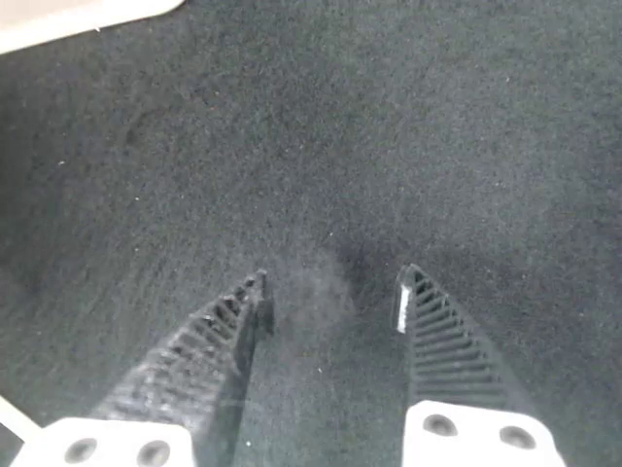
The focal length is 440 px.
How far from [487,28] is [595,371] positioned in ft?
0.418

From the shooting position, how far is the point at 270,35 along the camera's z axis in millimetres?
171

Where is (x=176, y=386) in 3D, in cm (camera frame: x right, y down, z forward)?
(-2.4, 3.0, 8.2)

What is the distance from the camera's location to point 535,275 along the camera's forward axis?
15.5cm

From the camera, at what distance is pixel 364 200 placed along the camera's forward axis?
16.2 cm

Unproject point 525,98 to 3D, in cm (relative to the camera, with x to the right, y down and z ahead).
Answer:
(8.0, -4.7, 16.2)

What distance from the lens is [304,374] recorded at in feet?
0.515

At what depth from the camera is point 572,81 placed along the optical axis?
6.34 inches

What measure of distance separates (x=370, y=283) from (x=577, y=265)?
2.82 inches

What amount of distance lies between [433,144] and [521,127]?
32 mm

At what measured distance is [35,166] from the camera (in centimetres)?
17.2

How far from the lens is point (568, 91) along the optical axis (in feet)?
0.527

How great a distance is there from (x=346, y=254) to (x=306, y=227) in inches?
0.70

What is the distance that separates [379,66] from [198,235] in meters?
0.093

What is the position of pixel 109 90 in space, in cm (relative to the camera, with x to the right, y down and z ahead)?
(-7.7, -5.3, 17.3)

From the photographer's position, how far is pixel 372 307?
0.517 feet

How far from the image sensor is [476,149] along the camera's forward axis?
6.34 inches

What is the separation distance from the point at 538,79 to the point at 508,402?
0.420 ft
